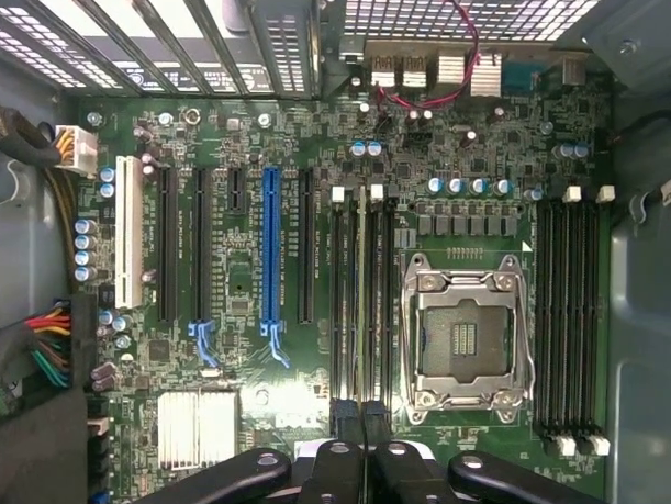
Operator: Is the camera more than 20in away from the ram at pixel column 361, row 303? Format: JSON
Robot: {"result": false}
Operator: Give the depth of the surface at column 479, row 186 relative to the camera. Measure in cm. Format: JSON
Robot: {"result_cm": 25.2}
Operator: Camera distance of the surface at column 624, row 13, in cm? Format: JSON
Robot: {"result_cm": 18.5}
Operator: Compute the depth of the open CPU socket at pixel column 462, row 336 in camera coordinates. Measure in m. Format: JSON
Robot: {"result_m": 0.258}
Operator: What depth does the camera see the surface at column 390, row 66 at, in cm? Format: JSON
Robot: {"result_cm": 24.2}
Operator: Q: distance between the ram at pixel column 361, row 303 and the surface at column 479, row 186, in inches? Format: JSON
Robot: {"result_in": 3.8}
